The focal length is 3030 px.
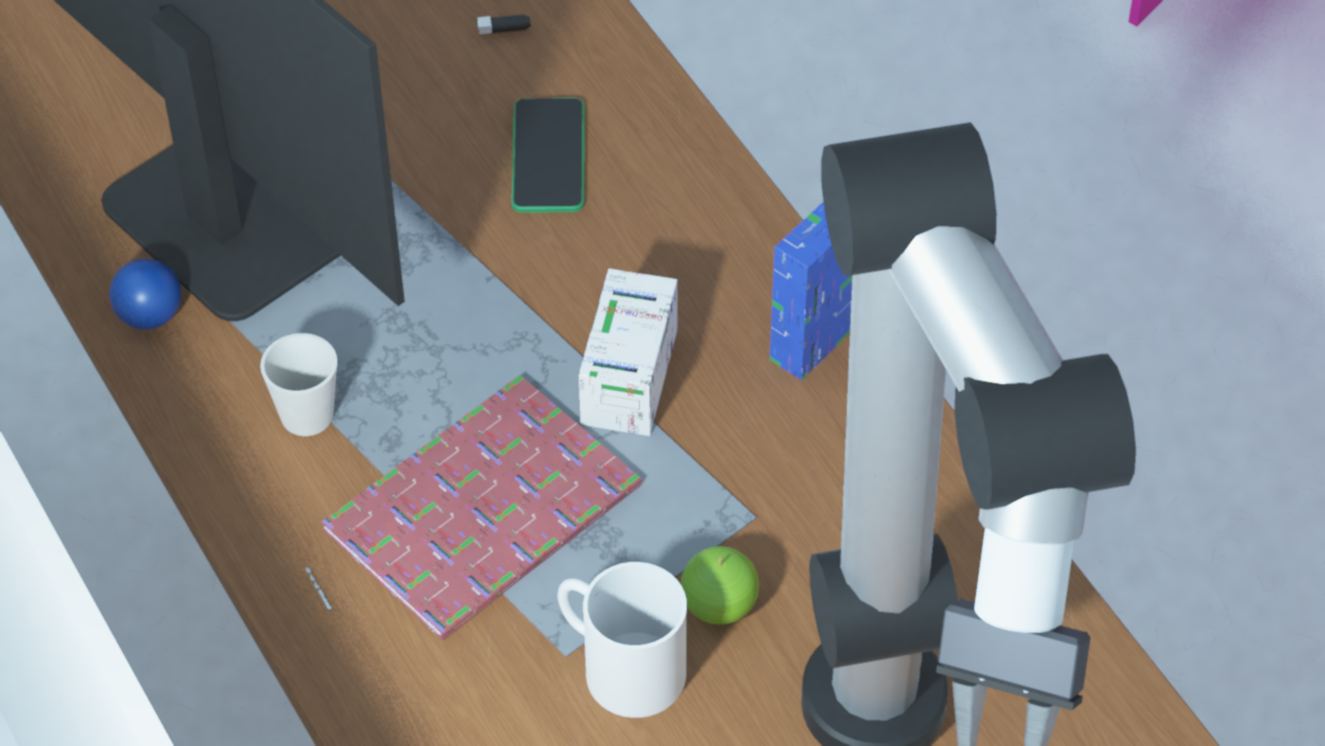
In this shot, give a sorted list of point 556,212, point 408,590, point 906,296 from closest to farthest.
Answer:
point 906,296
point 408,590
point 556,212

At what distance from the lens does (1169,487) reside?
11.717 ft

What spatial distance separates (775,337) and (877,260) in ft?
2.310

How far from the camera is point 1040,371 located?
209.1 centimetres

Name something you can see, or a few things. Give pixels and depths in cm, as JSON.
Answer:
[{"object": "cup", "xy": [301, 381], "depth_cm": 280.3}, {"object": "mug", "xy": [631, 637], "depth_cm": 265.5}]

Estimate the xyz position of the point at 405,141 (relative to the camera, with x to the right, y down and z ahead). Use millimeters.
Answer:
(-255, -230, 3014)

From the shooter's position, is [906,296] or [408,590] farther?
[408,590]

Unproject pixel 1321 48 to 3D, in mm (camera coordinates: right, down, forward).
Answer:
(869, -427, 4000)

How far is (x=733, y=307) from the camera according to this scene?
2.884 metres

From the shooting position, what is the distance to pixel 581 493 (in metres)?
2.737

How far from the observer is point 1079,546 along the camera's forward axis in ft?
11.550

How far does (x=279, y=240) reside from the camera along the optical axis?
2.919 meters

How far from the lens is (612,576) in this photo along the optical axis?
8.457 feet

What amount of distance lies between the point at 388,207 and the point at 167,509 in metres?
1.036

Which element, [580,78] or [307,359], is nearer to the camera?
[307,359]

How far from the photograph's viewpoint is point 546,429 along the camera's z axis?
9.125 ft

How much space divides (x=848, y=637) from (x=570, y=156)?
2.419ft

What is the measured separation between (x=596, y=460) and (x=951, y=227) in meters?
0.729
